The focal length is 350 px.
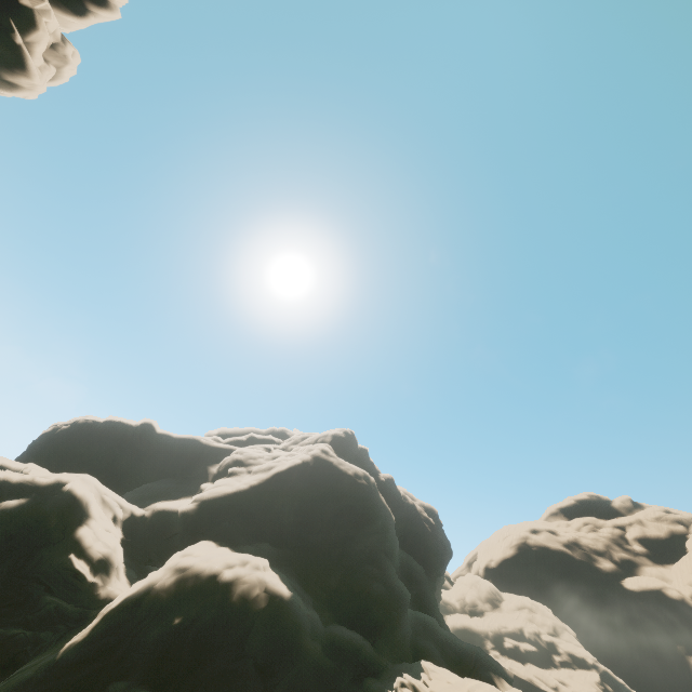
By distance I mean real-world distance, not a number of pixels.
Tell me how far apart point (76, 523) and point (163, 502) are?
12.7m

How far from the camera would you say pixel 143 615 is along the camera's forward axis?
20000 mm

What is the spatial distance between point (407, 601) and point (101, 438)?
42.4 meters

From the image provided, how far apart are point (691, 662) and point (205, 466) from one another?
116 m

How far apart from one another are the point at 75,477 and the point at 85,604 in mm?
8161

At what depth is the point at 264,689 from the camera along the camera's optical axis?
1969cm

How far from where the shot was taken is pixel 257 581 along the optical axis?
2259 cm

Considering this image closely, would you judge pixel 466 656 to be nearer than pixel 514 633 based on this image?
Yes

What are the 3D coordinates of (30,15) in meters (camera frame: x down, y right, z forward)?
(-19.03, -18.16, 19.94)

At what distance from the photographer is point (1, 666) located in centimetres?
2130

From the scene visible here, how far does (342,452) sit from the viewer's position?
54.3 m

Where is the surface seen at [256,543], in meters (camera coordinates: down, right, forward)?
(17.68, -7.99, 31.00)

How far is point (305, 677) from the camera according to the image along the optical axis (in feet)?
71.7

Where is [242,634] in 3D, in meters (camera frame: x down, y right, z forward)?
(16.66, -5.97, 20.00)

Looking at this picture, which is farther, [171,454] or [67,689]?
[171,454]

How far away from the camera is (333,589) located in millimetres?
32344

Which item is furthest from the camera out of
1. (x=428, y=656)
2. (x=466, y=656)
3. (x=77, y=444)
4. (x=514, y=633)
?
(x=514, y=633)

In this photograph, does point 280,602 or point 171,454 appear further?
point 171,454

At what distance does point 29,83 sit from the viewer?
23000 mm

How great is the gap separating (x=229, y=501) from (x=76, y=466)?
79.1 ft

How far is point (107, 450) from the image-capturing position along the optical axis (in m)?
45.4

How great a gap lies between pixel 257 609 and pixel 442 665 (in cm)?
2373

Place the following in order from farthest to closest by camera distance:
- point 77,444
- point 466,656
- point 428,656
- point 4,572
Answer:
point 77,444, point 466,656, point 428,656, point 4,572
